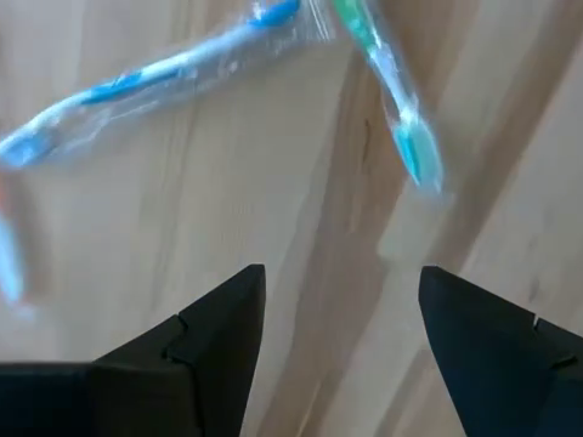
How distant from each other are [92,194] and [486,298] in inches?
8.39

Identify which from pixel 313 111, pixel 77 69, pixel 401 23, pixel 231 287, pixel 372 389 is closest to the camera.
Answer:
pixel 231 287

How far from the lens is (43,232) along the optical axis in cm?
24.3

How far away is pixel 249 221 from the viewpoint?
0.210 m

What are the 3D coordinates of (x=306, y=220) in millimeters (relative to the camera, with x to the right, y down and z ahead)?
(8, 1, 202)

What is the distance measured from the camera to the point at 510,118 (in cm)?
16.5

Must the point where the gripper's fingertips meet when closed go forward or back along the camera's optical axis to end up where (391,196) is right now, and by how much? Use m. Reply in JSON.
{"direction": "forward", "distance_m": 0.079}

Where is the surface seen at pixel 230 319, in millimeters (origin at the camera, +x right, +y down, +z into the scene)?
(-11, 19, 74)

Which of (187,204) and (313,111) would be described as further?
(187,204)

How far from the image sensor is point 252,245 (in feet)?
0.702

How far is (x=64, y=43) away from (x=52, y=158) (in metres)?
0.062

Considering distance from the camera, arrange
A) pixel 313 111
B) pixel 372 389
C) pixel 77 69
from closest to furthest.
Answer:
pixel 313 111
pixel 77 69
pixel 372 389

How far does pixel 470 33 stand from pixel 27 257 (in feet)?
0.911

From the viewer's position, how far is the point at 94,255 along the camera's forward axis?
0.240 meters

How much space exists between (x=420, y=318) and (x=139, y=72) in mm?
190

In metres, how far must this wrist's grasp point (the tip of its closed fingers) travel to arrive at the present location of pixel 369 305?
0.108

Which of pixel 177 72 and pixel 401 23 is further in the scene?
pixel 177 72

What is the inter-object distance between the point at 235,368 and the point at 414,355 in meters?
0.162

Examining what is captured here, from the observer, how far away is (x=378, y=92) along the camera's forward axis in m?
0.174

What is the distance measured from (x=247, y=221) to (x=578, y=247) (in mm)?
161

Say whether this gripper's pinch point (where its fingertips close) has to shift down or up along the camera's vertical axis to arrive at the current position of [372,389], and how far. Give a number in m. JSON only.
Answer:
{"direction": "down", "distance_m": 0.079}

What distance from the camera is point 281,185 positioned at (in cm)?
19.9

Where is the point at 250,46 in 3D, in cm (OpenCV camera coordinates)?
(-1.8, -7.8, 18.0)

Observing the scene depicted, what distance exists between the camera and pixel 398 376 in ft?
0.720

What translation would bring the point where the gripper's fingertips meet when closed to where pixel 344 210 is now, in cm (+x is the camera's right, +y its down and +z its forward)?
(1.2, -2.4, 8.7)

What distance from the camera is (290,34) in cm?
17.4

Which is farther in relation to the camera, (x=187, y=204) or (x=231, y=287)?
(x=187, y=204)
